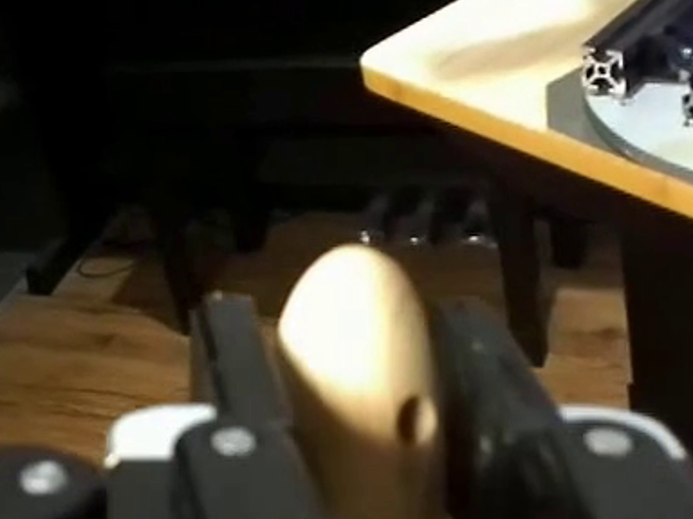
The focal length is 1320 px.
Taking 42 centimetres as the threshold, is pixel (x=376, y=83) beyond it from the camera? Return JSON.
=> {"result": true}
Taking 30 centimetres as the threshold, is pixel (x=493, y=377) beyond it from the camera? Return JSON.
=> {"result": false}
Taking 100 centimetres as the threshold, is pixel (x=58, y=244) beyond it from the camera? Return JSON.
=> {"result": true}
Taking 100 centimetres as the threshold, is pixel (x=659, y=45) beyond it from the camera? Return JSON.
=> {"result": false}
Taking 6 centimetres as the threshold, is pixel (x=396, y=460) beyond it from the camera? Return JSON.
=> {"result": true}
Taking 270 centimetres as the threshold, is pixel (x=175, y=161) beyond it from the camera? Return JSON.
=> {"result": false}
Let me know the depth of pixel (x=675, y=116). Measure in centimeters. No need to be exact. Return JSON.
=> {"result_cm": 71}
